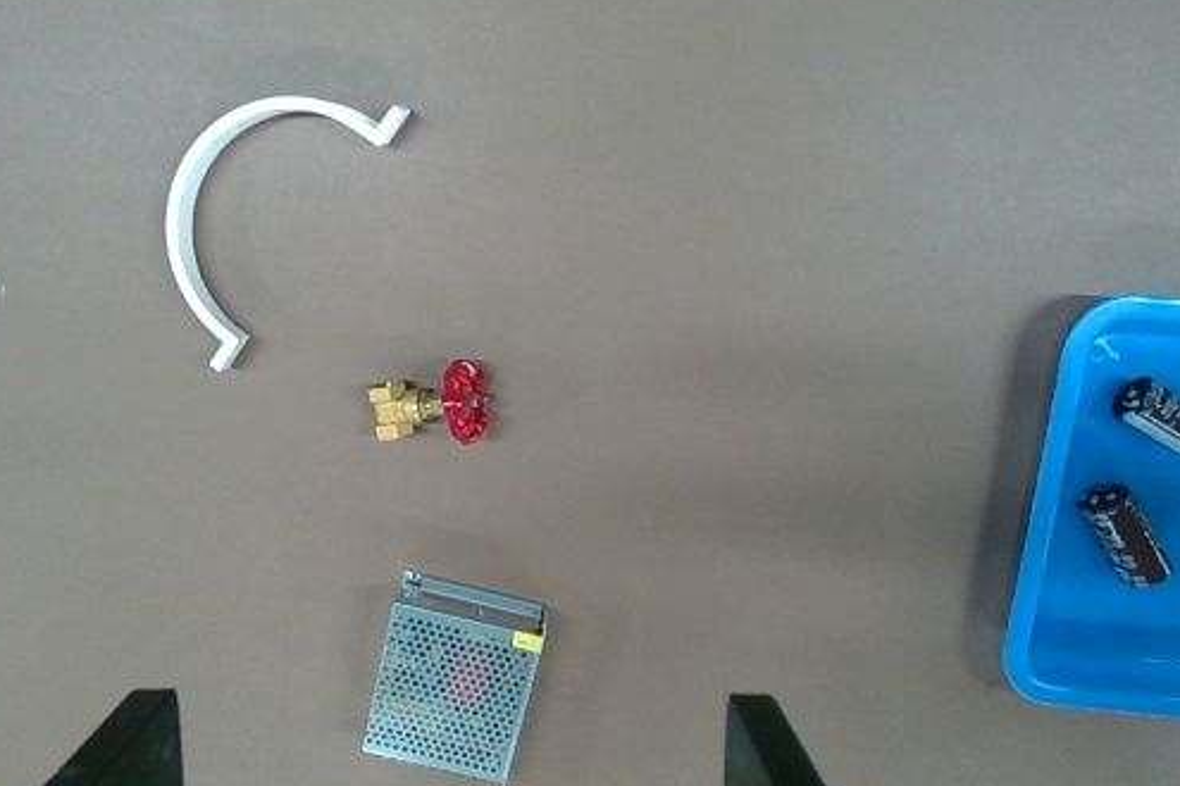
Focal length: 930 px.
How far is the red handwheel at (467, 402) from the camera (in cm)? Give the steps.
Actual size ≈ 5.1 cm
Edges: (467, 360), (467, 444)
Apparent size = 444 - 360 = 84 px
Depth = focal length · actual size / apparent size = 930 · 5.1 / 84 = 56.5 cm
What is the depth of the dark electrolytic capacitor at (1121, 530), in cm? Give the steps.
Actual size ≈ 6.7 cm
Edges: (1098, 487), (1151, 584)
Apparent size = √((1151 - 1098)² + (584 - 487)²) = 111 px
Depth = focal length · actual size / apparent size = 930 · 6.7 / 111 = 56.1 cm
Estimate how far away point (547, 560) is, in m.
0.615
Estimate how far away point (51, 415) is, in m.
0.609
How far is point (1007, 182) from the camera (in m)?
0.553
